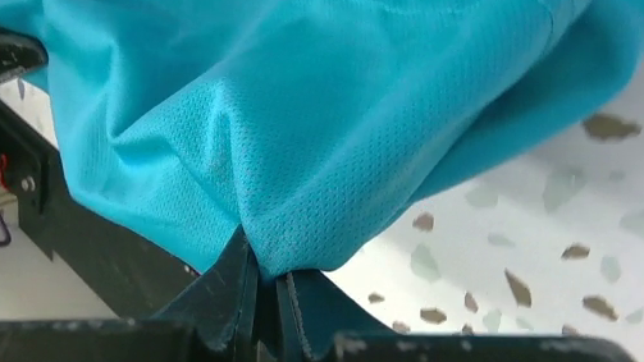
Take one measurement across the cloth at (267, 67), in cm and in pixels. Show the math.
True size ≈ 22.4 cm
Opposite edges: (49, 67), (634, 67)
Size in pixels = 634 - 49 = 585 px
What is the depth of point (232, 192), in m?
0.136
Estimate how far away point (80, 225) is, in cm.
45.0
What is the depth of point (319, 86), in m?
0.141
